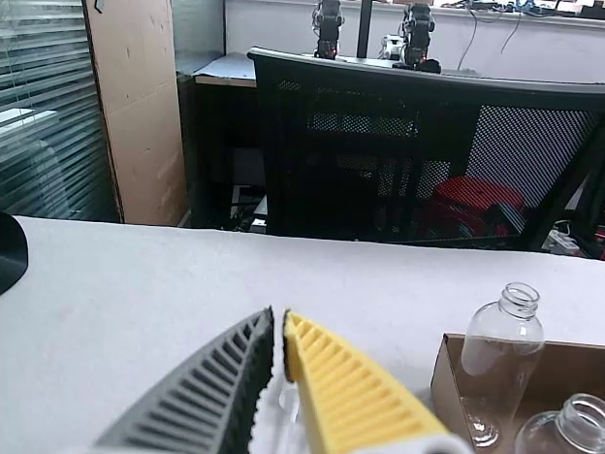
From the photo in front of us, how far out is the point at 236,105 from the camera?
1909mm

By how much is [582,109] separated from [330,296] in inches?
17.92

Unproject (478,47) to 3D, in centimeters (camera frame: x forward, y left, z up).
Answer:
(201.5, -81.2, 83.0)

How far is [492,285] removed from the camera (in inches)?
19.57

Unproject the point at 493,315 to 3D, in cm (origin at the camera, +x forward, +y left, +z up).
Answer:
(28.1, -12.3, -5.7)

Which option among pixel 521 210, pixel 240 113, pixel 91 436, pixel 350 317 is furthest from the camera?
pixel 240 113

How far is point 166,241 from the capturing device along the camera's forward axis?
0.560 m

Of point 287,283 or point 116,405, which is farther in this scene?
point 287,283

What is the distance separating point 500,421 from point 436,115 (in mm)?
483

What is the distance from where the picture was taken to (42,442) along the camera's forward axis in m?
0.309

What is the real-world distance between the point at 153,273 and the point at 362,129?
0.401 m

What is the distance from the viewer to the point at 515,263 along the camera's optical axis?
540 millimetres

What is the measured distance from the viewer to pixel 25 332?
408mm

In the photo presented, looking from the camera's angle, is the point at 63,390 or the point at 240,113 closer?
the point at 63,390

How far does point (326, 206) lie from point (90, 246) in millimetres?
403

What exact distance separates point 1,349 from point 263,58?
47.0 centimetres

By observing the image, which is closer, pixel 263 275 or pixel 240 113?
pixel 263 275

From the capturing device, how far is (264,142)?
74.5 centimetres

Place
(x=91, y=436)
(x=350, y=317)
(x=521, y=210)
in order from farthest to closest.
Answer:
(x=521, y=210) > (x=350, y=317) > (x=91, y=436)

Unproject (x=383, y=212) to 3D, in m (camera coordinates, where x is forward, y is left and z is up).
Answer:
(0.785, -0.146, 0.025)

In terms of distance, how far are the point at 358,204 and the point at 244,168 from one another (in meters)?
1.354

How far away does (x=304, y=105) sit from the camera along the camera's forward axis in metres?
0.701

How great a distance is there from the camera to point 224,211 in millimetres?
2133
